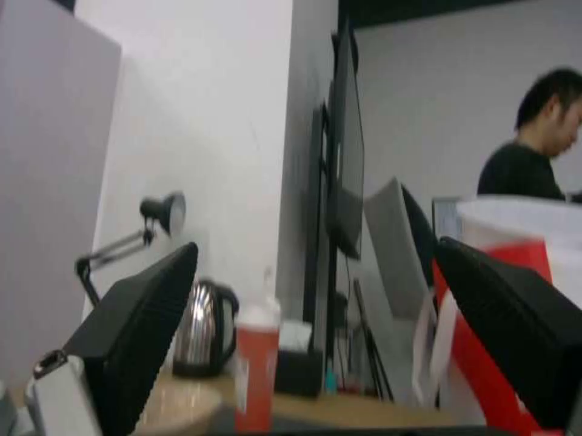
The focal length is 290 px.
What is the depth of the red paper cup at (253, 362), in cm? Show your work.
Actual size ≈ 6.7 cm
Opposite edges: (236, 362), (275, 363)
Size in the image = √((275 − 236)² + (363 − 362)²) = 39 px
Depth = focal length × actual size / size in the image = 290 × 6.7 / 39 = 49.8 cm
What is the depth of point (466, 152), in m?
3.112
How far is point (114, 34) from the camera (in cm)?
147.0
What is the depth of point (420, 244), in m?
1.943
